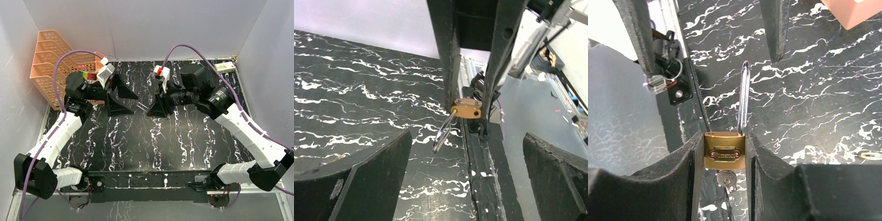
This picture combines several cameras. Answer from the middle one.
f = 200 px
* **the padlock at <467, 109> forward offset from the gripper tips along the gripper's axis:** 4 cm
